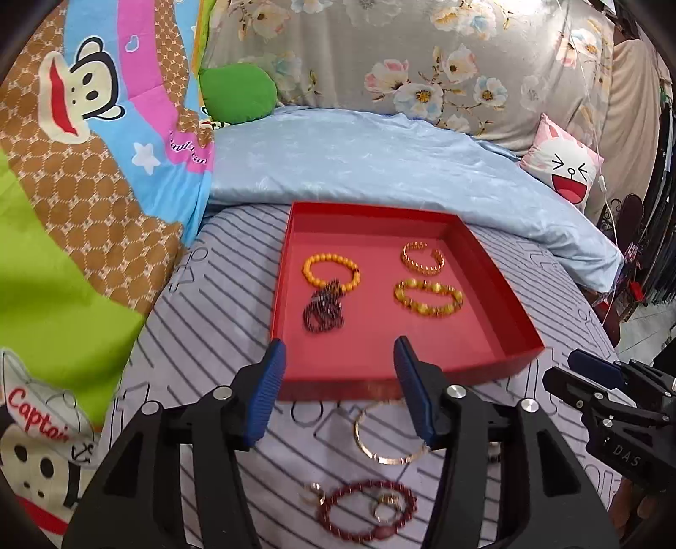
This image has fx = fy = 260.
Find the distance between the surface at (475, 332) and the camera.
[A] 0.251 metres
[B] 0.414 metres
A
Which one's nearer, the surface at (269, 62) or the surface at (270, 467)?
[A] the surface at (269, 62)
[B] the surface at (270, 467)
B
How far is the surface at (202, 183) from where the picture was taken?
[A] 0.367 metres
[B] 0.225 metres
A
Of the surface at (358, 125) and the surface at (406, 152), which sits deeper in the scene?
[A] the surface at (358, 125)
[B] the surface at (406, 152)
A
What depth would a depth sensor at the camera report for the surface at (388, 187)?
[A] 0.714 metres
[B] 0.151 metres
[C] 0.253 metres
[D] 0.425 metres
D
